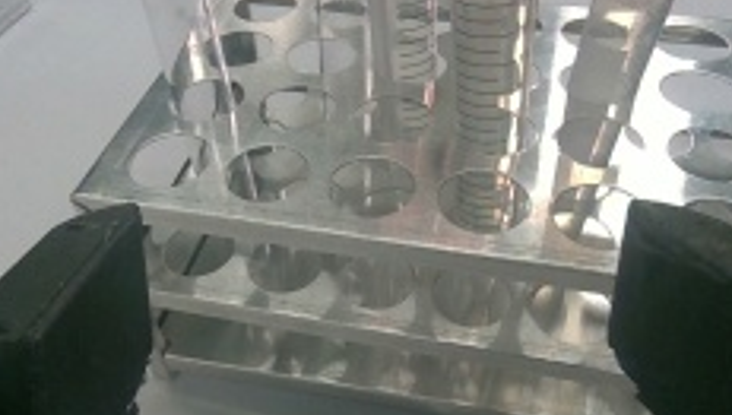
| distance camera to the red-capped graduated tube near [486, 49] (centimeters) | 14.2 |
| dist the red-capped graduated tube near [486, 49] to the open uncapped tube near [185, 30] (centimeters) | 6.9 |
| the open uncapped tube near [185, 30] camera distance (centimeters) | 16.0 |
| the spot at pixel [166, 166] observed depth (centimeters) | 15.5 |
